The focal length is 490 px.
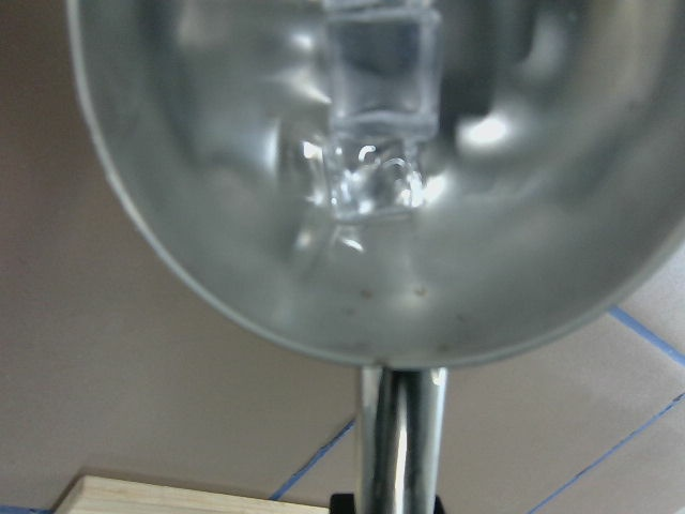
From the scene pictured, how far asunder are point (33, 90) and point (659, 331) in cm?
56.1

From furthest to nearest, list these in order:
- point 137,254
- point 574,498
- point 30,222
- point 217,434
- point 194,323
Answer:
point 574,498 > point 217,434 > point 194,323 > point 137,254 > point 30,222

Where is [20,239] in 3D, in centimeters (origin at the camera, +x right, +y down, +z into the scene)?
(-17.2, -0.9, 26.3)

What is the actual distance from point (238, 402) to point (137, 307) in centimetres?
12.2

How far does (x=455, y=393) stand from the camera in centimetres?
46.2

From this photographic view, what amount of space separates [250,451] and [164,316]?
173mm

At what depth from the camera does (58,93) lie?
22.8 cm

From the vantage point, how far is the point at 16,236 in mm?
261

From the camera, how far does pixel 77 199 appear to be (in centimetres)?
25.9

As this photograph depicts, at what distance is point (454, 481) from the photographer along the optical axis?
56.6 centimetres

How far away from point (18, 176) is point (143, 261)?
7.7cm

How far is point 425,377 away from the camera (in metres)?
0.12

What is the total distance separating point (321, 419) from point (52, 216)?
0.884 ft

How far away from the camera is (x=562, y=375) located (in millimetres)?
498

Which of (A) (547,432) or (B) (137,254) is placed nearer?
(B) (137,254)

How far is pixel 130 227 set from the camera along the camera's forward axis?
276 mm

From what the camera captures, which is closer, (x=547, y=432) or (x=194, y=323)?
(x=194, y=323)

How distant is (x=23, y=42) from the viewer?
0.21m

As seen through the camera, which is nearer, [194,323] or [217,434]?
[194,323]

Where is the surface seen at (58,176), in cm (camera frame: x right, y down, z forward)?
(-14.4, -4.0, 24.9)

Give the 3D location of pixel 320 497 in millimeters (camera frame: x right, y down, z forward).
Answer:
(-24, 246, 503)

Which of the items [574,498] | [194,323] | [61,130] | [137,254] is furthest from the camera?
[574,498]

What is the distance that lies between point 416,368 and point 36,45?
0.21 meters
